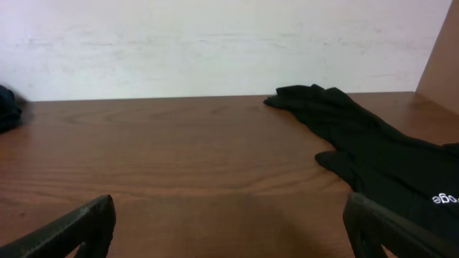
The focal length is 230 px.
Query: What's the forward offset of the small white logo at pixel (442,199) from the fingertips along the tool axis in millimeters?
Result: 167mm from the fingertips.
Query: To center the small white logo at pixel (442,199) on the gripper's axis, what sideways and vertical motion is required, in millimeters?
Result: It's 281mm to the right and 140mm down in the gripper's frame.
